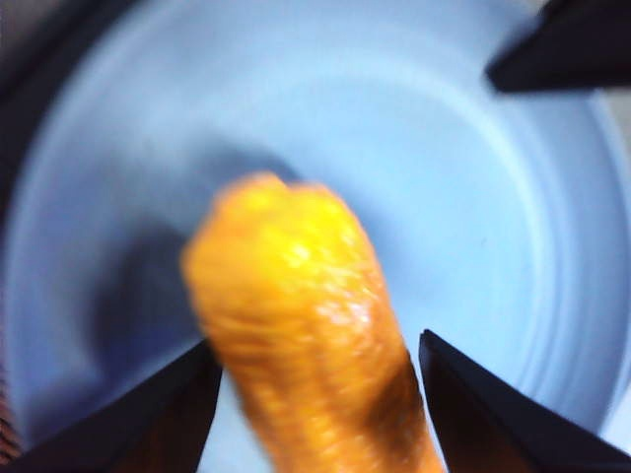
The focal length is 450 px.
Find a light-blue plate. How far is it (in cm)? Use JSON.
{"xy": [493, 217], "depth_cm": 19.8}
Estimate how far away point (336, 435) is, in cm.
10.6
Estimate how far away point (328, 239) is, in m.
0.106
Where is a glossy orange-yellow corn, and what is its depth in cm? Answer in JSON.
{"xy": [295, 315], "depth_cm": 10.0}
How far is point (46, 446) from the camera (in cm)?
7.2
